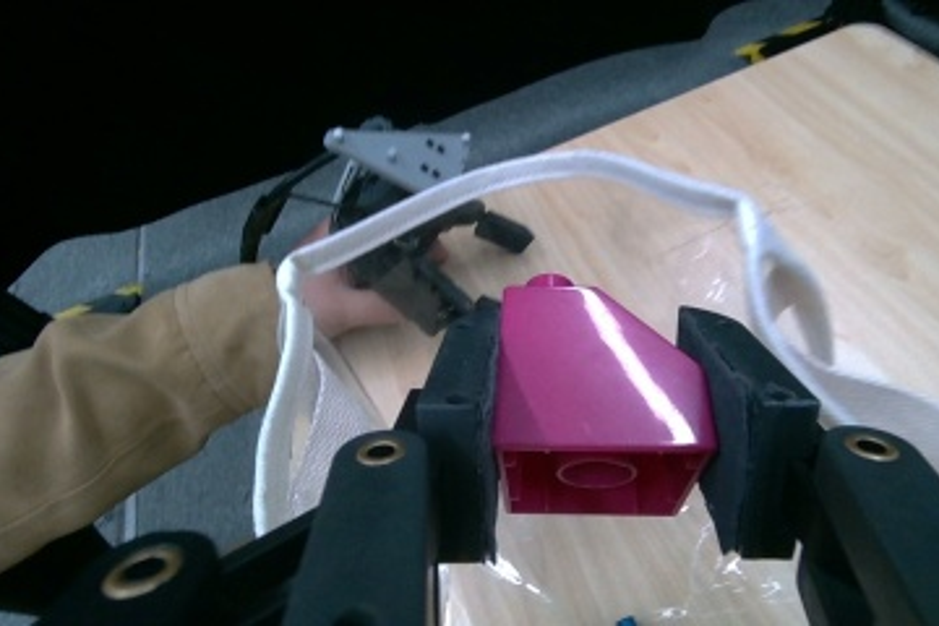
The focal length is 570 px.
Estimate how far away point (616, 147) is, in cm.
48.1
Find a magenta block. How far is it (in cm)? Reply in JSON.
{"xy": [601, 413], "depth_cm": 8.8}
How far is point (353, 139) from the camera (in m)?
0.286
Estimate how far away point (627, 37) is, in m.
1.375
